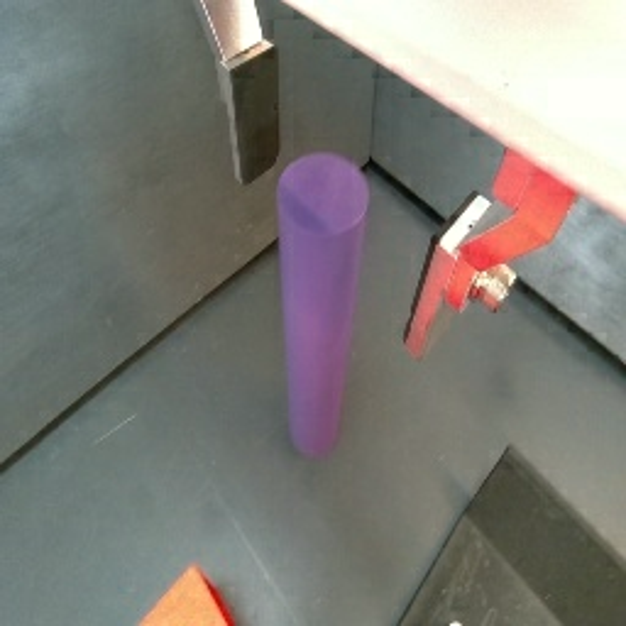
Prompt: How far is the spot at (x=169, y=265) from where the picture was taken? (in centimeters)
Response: 27.9 cm

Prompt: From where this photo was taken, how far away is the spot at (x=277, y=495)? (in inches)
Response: 9.2 in

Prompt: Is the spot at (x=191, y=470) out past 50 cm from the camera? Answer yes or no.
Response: No

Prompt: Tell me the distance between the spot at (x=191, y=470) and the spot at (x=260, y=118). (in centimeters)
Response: 17.5 cm

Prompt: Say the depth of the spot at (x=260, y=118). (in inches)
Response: 5.2 in

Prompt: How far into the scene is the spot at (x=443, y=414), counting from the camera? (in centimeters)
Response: 26.0 cm

